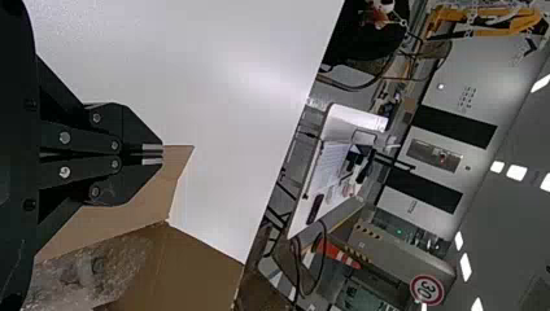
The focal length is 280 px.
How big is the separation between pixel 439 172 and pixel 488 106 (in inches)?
82.93

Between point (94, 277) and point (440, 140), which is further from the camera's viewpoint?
point (440, 140)

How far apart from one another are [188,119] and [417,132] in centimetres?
862.8

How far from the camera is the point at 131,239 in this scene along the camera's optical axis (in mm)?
272

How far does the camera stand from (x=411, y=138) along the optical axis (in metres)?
7.876

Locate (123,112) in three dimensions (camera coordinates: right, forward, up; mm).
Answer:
(-81, 149, 23)

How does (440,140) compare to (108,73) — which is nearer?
(108,73)

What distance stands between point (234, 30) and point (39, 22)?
7.57 inches

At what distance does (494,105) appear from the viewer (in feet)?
23.785

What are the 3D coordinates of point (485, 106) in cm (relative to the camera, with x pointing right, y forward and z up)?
(552.3, 729.7, 125.2)

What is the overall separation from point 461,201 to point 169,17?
29.929ft

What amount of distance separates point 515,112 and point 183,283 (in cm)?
941.7

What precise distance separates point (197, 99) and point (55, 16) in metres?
0.152

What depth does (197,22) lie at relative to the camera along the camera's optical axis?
0.294m

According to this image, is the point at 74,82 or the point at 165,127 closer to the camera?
the point at 74,82

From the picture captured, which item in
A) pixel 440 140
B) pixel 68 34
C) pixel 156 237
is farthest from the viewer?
pixel 440 140

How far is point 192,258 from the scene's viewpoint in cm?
27.1

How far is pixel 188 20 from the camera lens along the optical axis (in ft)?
0.932

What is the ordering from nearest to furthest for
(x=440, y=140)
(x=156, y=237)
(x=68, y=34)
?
(x=68, y=34) < (x=156, y=237) < (x=440, y=140)

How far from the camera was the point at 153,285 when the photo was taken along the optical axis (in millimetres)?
278

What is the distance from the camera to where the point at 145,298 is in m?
0.278

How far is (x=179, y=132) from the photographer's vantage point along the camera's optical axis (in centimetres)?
33.1

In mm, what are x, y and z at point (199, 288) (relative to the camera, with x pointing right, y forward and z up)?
(-73, 269, -129)
